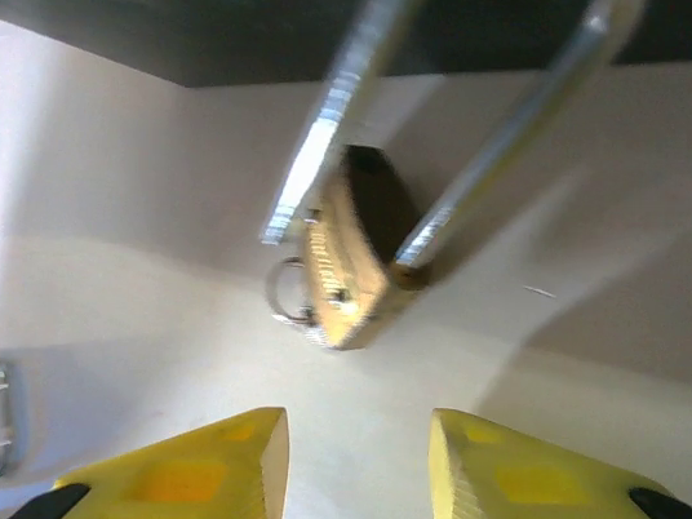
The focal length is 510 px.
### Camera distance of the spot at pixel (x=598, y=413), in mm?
82

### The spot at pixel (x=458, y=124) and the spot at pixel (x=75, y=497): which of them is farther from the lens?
spot at pixel (x=458, y=124)

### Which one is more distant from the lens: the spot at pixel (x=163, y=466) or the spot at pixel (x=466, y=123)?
spot at pixel (x=466, y=123)

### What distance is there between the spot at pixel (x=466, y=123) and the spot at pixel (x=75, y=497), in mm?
86

